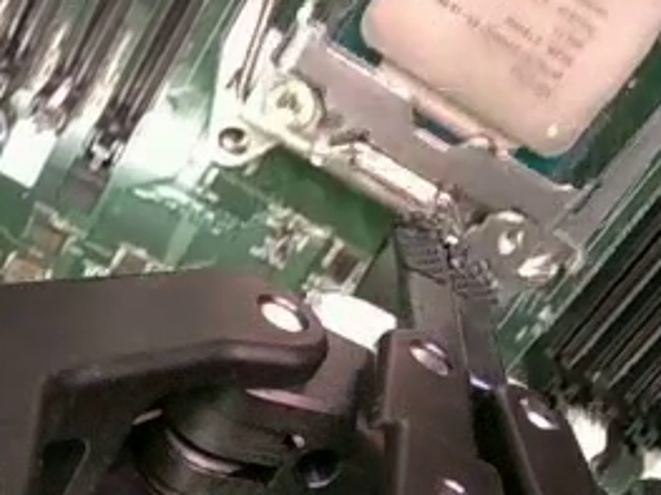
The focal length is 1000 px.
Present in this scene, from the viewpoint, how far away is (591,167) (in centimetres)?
18.2

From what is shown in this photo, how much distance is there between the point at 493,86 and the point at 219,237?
0.189ft

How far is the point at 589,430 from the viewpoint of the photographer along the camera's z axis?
0.189m

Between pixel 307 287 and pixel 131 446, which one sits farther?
pixel 307 287

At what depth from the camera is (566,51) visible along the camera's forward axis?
0.553 ft

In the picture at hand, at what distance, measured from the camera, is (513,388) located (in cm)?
13.5

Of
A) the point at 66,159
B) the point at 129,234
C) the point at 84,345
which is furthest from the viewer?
the point at 129,234

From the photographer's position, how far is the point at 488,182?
181 millimetres

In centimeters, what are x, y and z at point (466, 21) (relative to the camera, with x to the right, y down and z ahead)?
(2.2, -3.6, 16.6)

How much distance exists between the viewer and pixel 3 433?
0.247ft

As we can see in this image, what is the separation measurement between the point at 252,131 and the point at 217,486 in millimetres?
86

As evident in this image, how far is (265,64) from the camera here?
17.3 centimetres

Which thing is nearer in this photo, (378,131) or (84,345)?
(84,345)

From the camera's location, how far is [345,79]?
173 millimetres

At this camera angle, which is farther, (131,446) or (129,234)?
(129,234)

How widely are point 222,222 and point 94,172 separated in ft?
0.097

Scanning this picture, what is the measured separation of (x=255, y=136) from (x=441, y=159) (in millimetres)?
33

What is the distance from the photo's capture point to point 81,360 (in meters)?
0.089

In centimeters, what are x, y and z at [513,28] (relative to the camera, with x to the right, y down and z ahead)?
(3.0, -3.5, 16.7)

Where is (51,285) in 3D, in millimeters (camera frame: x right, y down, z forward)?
(-27, 4, 98)

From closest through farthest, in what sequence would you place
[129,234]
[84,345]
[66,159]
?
[84,345], [66,159], [129,234]

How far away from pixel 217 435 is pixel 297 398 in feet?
0.036

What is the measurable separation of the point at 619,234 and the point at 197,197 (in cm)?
7.9
